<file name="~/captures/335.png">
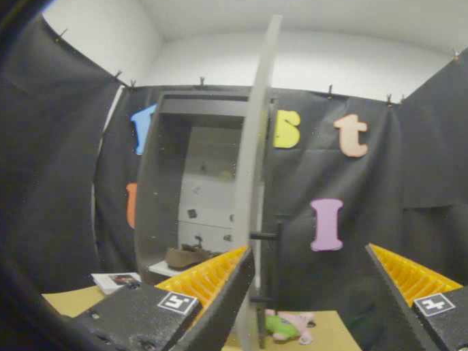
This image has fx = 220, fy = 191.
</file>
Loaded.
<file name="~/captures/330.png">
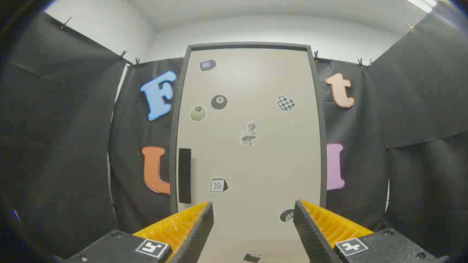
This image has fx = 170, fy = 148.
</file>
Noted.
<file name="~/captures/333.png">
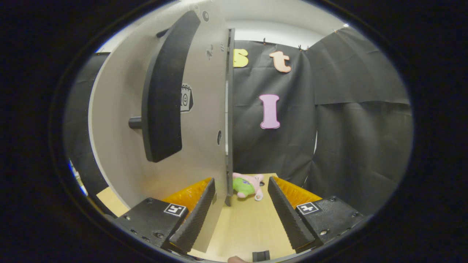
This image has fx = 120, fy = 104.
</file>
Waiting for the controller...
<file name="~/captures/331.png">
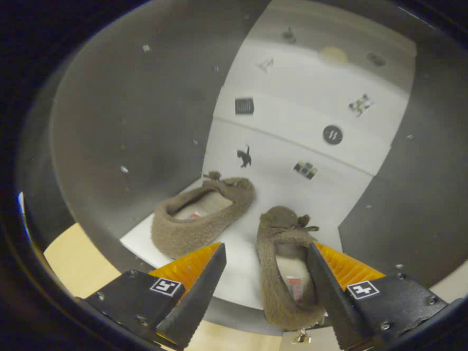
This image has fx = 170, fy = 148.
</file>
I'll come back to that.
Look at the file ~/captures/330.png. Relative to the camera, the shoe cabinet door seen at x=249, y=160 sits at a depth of forty centimetres.
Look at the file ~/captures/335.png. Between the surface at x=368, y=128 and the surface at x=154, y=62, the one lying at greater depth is the surface at x=154, y=62.
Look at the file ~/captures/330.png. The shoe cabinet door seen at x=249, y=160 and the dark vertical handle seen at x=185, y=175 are sixteen centimetres apart.
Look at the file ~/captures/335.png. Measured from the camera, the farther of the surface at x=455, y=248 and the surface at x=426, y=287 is the surface at x=455, y=248.
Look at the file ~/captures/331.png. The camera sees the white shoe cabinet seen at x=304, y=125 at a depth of twenty-eight centimetres.
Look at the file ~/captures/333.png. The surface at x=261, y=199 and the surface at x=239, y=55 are one hundred twenty-four centimetres apart.
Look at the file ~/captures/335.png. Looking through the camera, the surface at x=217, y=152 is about ninety-one centimetres away.
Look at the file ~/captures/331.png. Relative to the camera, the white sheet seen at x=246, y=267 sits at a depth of nineteen centimetres.
